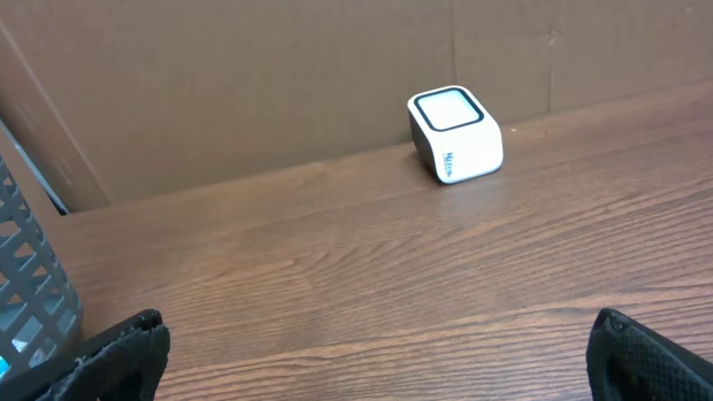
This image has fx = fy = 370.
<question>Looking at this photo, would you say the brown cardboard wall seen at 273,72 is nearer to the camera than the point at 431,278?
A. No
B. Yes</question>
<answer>A</answer>
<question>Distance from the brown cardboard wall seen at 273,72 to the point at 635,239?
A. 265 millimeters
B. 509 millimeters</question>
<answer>B</answer>
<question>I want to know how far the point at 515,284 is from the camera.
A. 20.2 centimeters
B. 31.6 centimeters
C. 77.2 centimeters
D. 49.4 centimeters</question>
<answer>B</answer>
